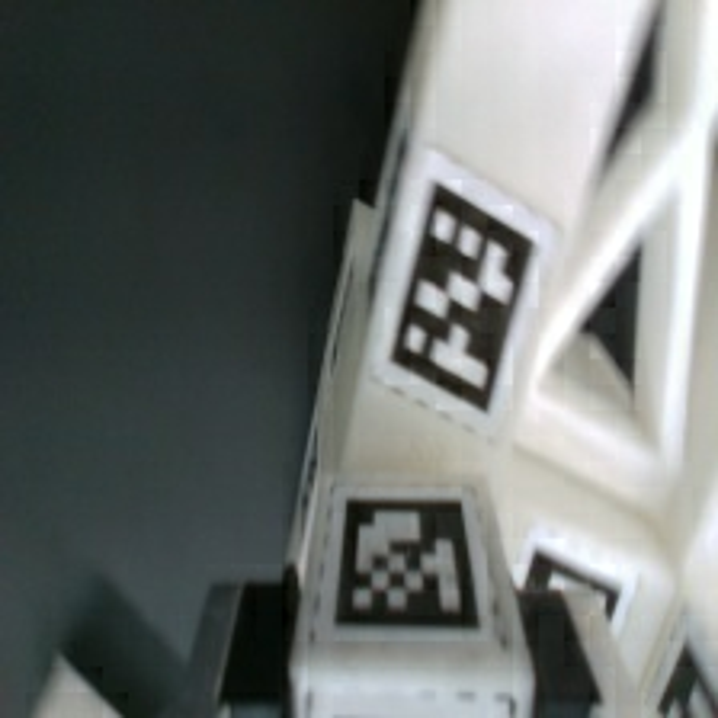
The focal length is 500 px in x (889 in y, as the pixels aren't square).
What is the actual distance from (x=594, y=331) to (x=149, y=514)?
0.186 metres

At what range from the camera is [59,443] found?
0.676ft

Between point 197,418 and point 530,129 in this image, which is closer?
point 530,129

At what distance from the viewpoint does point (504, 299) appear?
0.096 meters

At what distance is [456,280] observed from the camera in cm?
9.5

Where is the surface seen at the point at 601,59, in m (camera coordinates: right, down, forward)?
(0.040, -0.028, 0.087)

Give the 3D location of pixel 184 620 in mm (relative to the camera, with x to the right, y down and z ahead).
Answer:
(-79, 66, 224)

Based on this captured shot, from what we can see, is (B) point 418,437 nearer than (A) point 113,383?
Yes

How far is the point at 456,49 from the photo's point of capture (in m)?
0.086

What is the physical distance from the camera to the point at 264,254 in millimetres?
190

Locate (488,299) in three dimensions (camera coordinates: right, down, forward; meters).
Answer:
(0.024, -0.006, 0.096)

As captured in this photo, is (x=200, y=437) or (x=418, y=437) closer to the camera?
(x=418, y=437)

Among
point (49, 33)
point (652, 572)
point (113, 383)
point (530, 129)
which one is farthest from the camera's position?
point (113, 383)

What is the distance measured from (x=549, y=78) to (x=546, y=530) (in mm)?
69

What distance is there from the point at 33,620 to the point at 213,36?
0.544 ft

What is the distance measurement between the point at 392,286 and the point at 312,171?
0.096m

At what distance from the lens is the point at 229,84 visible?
178mm

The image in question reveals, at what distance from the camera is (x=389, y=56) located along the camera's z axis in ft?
0.578

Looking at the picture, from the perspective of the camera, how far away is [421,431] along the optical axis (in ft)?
0.334

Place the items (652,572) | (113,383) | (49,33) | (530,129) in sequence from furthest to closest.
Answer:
(113,383)
(49,33)
(652,572)
(530,129)

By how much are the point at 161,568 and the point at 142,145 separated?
0.101m

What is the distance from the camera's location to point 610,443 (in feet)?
0.454

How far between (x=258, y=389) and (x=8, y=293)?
9.6 centimetres
